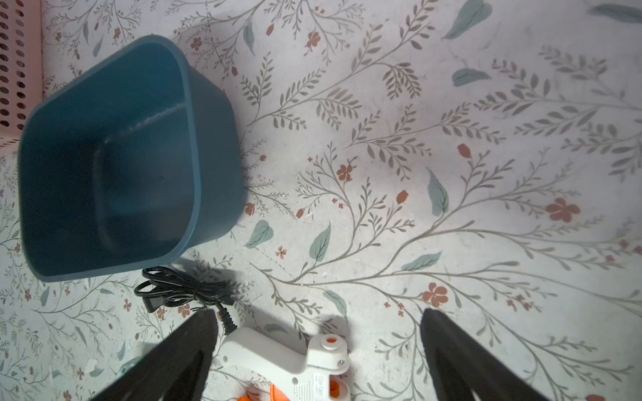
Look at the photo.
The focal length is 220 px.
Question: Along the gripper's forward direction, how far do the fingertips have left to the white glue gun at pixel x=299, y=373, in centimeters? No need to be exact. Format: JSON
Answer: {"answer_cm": 3}

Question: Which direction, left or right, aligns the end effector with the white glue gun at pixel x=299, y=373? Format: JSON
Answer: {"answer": "left"}

